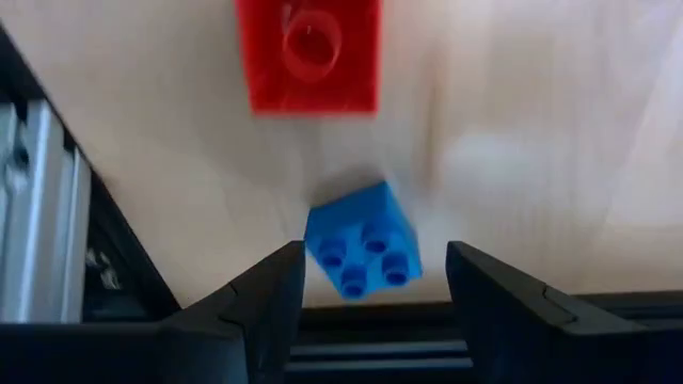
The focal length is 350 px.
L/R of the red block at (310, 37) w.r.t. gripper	Left.
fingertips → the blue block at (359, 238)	0.7 cm.
